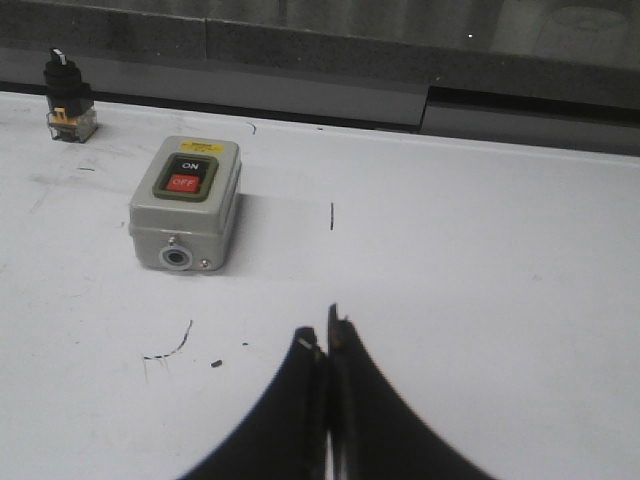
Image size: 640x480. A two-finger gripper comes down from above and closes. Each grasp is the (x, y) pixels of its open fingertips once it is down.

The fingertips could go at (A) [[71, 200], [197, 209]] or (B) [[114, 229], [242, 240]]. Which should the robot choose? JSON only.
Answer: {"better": "B", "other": "finger_hits_object"}

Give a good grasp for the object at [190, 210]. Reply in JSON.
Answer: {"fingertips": [[120, 219], [248, 227]]}

